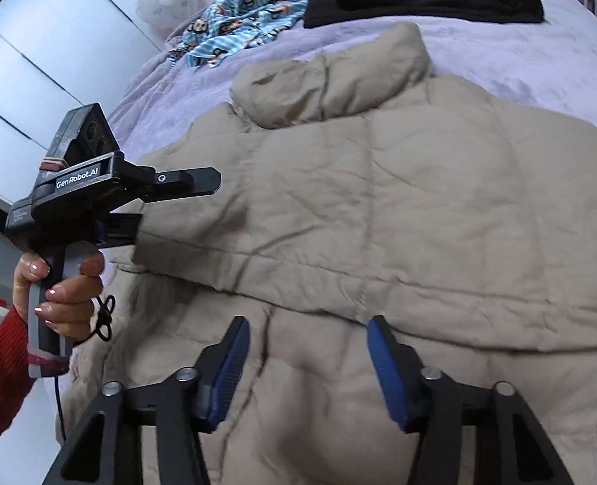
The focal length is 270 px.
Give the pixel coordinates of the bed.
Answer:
(552, 72)

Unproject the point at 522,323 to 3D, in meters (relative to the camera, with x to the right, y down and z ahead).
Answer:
(0.124, 0.044, 0.104)

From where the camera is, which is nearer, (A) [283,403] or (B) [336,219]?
(A) [283,403]

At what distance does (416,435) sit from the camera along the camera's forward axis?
4.19 inches

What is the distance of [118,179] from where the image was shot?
127mm

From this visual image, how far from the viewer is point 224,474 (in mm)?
136

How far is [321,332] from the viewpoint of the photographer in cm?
17.1

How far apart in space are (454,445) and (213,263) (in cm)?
22.0

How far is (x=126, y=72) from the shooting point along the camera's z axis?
1.361 metres

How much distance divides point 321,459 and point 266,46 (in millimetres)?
568

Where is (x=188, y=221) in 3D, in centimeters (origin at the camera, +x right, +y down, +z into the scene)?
(-10.5, -2.1, 24.0)

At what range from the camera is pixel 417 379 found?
0.071 metres

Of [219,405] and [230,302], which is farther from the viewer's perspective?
[230,302]

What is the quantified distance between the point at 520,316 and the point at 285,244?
0.582ft

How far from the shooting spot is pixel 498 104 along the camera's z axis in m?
0.153

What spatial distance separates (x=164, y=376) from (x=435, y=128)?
0.307 m

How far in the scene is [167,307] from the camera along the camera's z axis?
240 millimetres

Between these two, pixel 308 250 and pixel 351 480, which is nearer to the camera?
pixel 351 480
